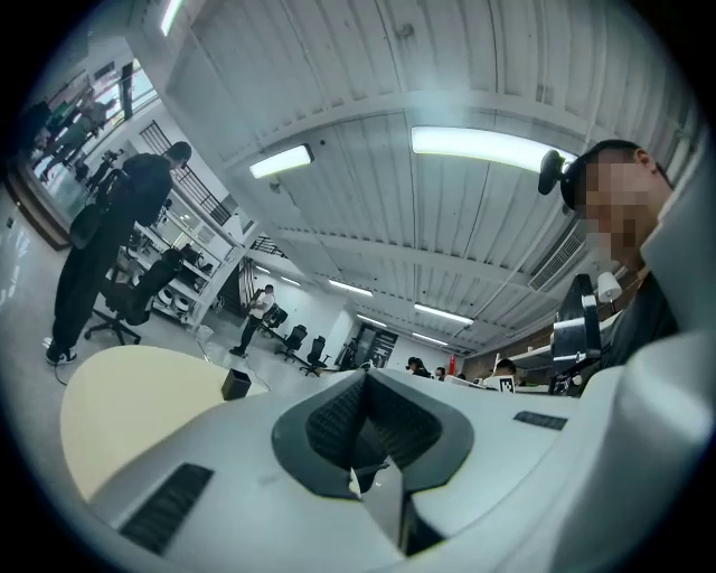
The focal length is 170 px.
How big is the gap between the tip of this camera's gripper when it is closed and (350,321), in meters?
5.364

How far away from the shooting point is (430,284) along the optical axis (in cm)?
314.5

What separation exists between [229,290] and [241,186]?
14.665ft

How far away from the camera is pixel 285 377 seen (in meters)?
3.197

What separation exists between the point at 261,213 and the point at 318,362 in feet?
13.636

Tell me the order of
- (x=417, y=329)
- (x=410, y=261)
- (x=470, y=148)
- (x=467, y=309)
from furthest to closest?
(x=417, y=329), (x=467, y=309), (x=410, y=261), (x=470, y=148)

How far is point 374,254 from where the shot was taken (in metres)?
2.677

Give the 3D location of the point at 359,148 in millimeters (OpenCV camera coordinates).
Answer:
(-5, -1372, 1442)

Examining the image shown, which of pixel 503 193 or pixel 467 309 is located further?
pixel 467 309

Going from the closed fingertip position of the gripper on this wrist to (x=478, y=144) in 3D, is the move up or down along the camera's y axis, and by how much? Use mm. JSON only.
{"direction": "up", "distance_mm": 907}

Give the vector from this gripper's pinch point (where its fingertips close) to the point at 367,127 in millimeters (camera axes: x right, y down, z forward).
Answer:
(59, -1488, 1105)

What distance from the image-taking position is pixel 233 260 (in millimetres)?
2872

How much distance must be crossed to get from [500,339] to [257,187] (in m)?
6.266

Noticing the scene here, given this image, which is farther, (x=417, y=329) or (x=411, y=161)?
(x=417, y=329)

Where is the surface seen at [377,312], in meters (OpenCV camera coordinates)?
(0.544, 0.911, 5.204)

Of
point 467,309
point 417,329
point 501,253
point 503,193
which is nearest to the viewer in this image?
point 503,193

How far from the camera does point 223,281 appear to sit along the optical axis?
2.953 metres

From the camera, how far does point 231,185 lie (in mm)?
2577

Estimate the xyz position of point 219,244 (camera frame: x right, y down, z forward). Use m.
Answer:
(-5.995, -1.677, 5.915)

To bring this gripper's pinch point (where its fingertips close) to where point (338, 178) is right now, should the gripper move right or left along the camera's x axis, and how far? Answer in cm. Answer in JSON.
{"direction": "left", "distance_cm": 27.8}

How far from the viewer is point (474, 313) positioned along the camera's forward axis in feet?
10.808

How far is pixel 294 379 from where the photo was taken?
3339 mm

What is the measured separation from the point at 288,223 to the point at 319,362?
3770mm

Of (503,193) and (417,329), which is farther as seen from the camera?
(417,329)

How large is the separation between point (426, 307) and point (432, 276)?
67.1 cm

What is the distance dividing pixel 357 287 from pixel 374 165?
2.660 metres

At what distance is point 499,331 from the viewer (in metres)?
3.413
